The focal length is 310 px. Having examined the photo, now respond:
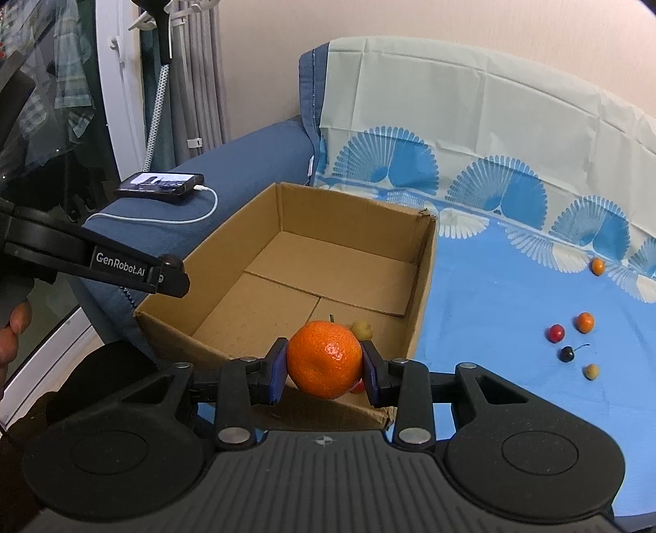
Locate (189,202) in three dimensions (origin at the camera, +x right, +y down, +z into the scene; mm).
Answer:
(-206, -110, 426)

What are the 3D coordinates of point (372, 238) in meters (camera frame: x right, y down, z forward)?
(0.079, -0.062, 0.516)

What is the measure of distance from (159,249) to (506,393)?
1.363 ft

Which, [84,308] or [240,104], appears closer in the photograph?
[84,308]

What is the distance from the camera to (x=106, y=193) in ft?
4.145

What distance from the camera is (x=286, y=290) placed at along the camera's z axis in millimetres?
466

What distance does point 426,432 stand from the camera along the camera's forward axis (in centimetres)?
5.8

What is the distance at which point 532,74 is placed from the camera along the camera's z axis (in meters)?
0.484

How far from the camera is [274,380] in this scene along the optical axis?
0.322 feet

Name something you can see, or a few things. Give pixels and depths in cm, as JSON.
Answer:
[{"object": "mandarin", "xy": [324, 359], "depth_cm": 12.2}, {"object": "cloth", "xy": [492, 308], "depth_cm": 47.0}]

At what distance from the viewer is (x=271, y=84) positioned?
91.0cm

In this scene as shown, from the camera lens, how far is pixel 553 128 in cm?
52.0

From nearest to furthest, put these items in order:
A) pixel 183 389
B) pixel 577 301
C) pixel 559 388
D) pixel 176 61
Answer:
pixel 183 389 → pixel 559 388 → pixel 577 301 → pixel 176 61

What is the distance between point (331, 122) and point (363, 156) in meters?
0.125

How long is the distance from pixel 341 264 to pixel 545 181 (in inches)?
21.86

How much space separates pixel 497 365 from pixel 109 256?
1.515 ft

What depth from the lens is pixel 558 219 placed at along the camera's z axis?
23.85 inches

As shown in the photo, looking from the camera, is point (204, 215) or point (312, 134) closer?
point (204, 215)
